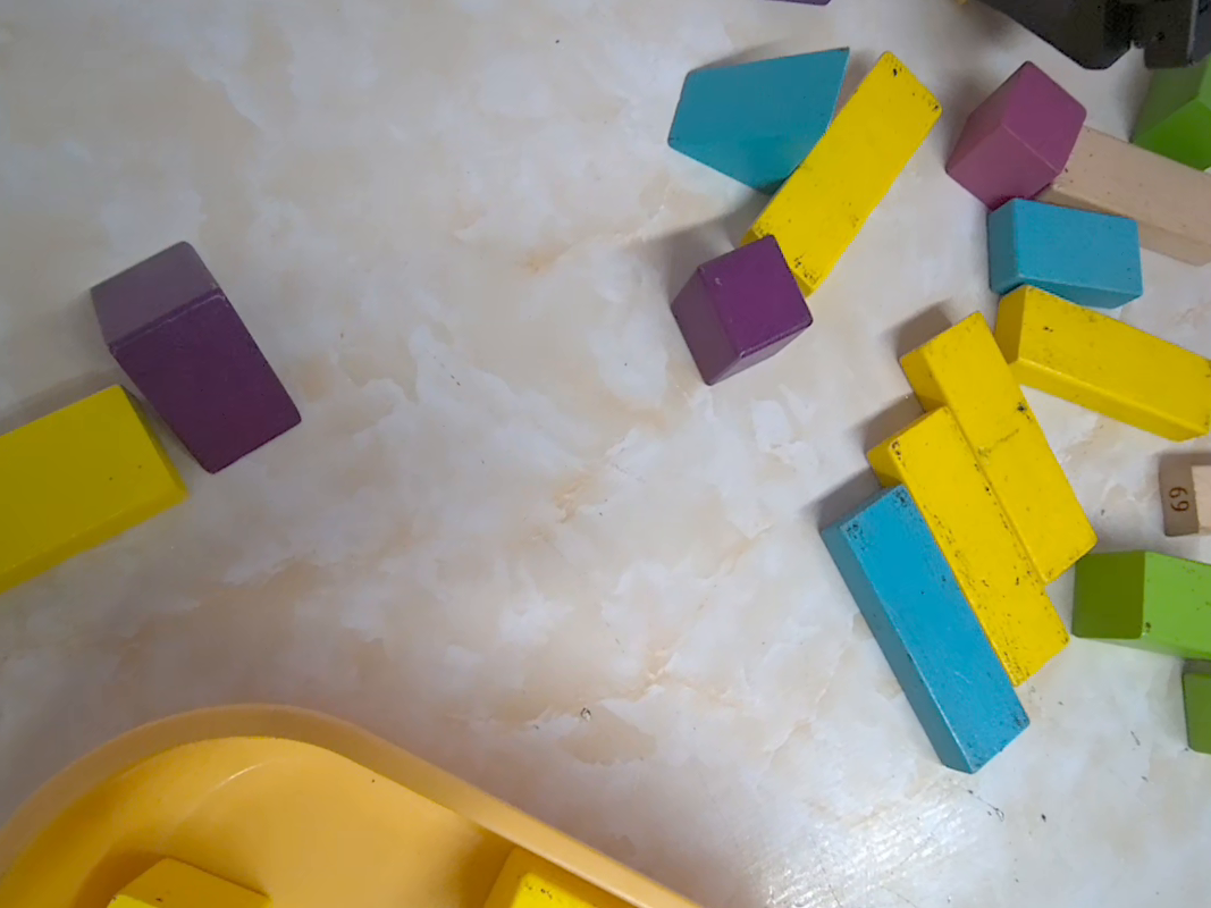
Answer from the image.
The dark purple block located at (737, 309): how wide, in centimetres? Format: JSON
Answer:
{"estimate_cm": 4}
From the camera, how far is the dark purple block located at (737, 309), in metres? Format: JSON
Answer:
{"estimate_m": 0.23}
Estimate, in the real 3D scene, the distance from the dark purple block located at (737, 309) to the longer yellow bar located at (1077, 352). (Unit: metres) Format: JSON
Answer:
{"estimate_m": 0.14}
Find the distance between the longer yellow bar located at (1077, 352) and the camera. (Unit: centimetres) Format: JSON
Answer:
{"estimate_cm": 28}
